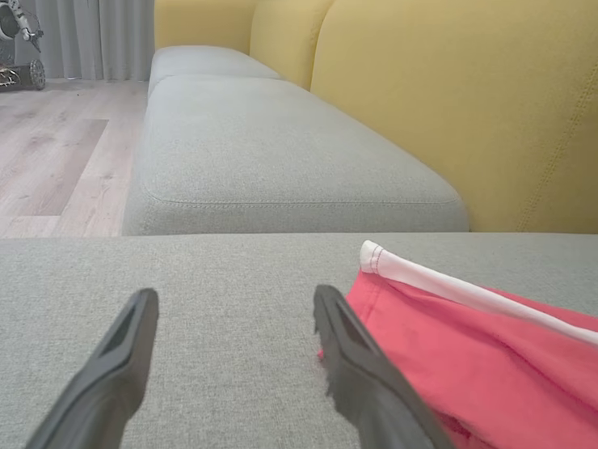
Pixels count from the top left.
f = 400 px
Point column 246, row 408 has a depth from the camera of 20.8 centimeters.
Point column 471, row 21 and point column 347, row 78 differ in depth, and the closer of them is point column 471, row 21.
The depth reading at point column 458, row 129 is 80.2 centimeters.
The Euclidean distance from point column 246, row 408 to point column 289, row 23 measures 187.4 centimeters.
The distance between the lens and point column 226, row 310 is 28.2 centimeters.
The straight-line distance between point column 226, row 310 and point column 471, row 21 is 76.3 centimeters.
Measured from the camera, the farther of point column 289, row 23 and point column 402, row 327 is point column 289, row 23.
